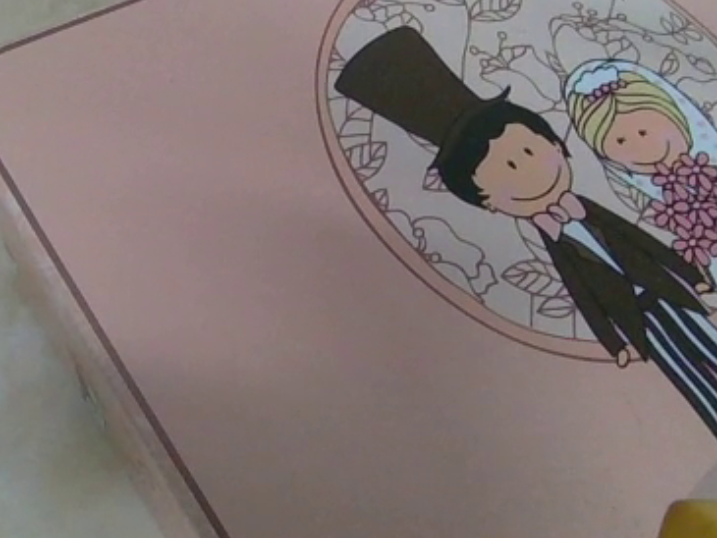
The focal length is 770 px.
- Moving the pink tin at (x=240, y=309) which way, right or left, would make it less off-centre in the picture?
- Right
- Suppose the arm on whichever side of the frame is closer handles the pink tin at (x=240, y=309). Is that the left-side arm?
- Yes
